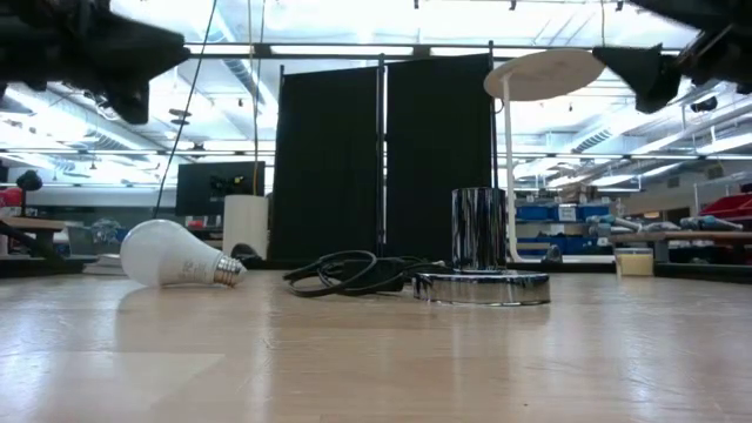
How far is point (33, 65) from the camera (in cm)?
33.9
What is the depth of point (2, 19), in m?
0.330
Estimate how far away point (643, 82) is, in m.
0.416
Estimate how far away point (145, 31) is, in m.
0.350
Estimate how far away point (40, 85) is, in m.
0.363
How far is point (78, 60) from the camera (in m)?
0.363
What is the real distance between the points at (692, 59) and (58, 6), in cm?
57.5
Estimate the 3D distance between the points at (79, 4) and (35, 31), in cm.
4.6
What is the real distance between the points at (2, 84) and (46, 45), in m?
0.129
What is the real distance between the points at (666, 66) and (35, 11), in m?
0.583
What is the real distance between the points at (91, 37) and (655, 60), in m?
0.558
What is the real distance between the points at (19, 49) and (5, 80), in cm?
4.6
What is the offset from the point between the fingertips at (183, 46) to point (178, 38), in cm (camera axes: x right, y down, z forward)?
0.1, -0.2, -1.2
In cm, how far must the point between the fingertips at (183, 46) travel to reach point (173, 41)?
1.5
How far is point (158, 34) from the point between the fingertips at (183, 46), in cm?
2.4
